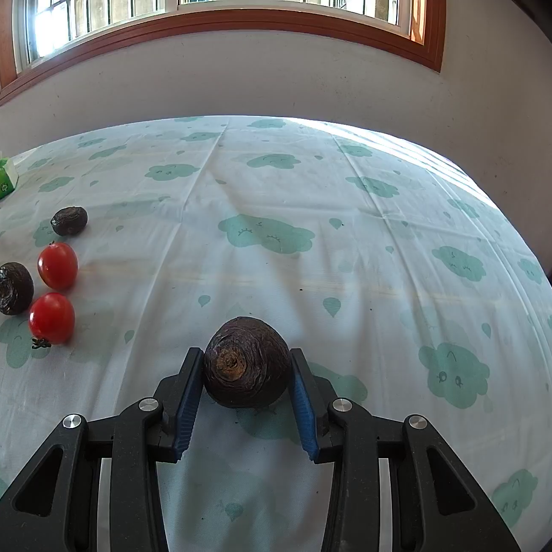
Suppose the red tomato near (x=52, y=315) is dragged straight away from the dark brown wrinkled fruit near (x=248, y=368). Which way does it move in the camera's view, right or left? Left
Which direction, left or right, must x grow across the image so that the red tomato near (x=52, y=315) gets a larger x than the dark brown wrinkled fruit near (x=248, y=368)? Left
